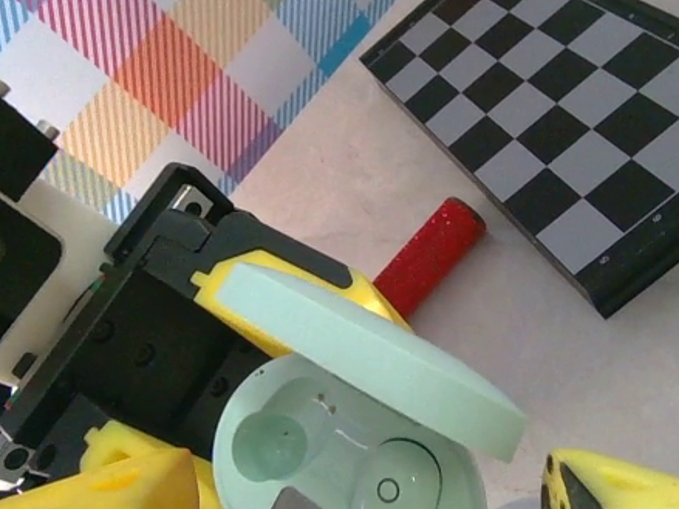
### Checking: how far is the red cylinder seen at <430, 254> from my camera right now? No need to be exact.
approximately 46 centimeters

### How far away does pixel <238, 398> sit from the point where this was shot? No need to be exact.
approximately 13 centimeters

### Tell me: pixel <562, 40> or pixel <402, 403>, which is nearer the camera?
pixel <402, 403>

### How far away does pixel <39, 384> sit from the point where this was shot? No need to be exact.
approximately 15 centimeters

